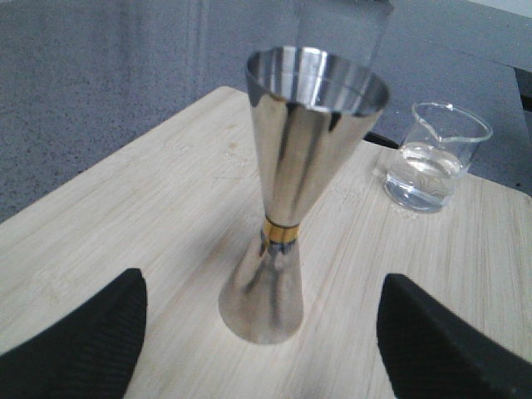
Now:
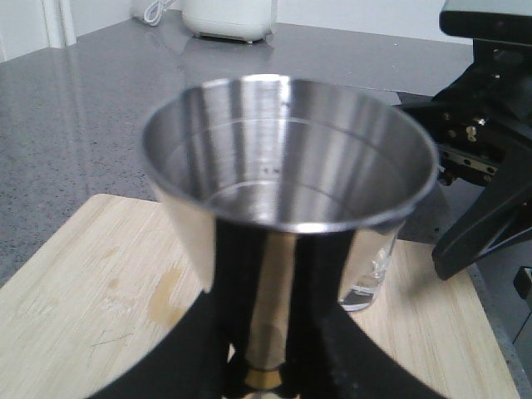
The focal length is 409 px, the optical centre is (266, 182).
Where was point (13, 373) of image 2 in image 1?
[161, 177]
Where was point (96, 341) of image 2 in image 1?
[218, 175]
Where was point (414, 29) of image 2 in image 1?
out of view
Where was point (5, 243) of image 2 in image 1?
[152, 107]
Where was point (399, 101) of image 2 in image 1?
[514, 77]
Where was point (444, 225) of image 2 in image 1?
[526, 183]
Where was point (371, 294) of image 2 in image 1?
[439, 205]
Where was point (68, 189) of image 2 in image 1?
[199, 81]
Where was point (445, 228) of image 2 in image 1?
[527, 185]
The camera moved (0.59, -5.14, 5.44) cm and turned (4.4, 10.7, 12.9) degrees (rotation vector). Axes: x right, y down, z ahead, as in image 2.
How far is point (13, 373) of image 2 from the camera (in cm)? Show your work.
In image 1: (161, 177)
Lens distortion: small
With the camera's turn undone = (161, 177) rotated by (-4.4, -10.7, -12.9) degrees = (80, 243)
Parallax in y = 243 - 373 = -130 px
Pixels from centre = 243 - 182 = 61 px
Depth = (focal length * move down - pixels from centre * move ahead) / parallax = (409 * (-5.14) - 61 * 5.44) / (-130) = (-2102.26 - 331.84) / (-130) = -2434.1 / (-130) = 18.7 cm
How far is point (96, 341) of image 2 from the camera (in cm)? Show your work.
In image 1: (218, 175)
Lens distortion: small
With the camera's turn undone = (218, 175) rotated by (-4.4, -10.7, -12.9) degrees = (142, 227)
Parallax in y = 227 - 341 = -114 px
Pixels from centre = 227 - 182 = 45 px
Depth = (focal length * move down - pixels from centre * move ahead) / parallax = (409 * (-5.14) - 45 * 5.44) / (-114) = (-2102.26 - 244.8) / (-114) = -2347.06 / (-114) = 20.6 cm
